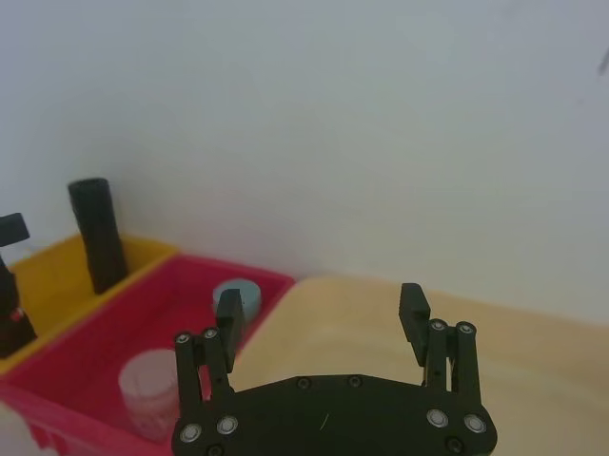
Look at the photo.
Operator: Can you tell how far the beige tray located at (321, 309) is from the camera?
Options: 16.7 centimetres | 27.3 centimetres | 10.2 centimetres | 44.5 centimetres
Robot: 44.5 centimetres
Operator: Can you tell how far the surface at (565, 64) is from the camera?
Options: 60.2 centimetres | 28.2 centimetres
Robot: 28.2 centimetres
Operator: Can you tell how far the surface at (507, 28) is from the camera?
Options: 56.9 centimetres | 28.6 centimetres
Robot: 28.6 centimetres
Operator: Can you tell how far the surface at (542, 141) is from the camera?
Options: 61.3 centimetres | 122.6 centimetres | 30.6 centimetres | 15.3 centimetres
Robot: 30.6 centimetres
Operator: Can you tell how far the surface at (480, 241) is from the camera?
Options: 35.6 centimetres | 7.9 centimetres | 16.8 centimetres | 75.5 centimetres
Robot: 35.6 centimetres
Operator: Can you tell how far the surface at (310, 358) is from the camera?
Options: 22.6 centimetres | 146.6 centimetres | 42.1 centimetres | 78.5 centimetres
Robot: 42.1 centimetres
